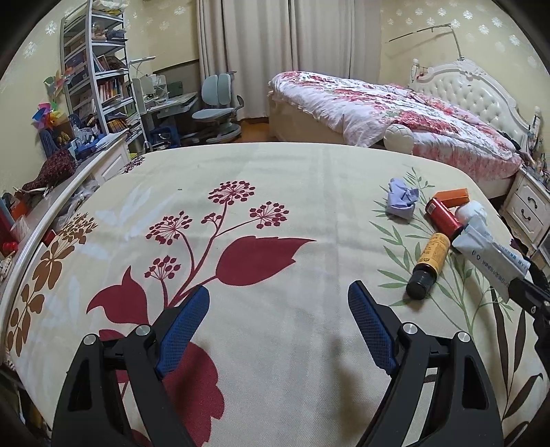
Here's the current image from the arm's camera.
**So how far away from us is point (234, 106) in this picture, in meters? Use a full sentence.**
The camera is separated from point (234, 106) by 2.224 meters.

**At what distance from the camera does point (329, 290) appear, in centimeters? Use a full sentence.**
In this image, the depth of point (329, 290) is roughly 14.9 centimeters.

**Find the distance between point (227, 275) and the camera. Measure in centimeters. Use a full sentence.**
From where the picture was taken, point (227, 275) is about 16.4 centimeters away.

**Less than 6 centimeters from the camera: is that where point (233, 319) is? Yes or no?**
no

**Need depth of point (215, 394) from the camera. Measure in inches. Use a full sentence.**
Point (215, 394) appears at a camera distance of 3.8 inches.

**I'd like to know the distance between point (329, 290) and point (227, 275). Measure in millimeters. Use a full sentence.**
From point (329, 290) to point (227, 275) it is 80 millimeters.

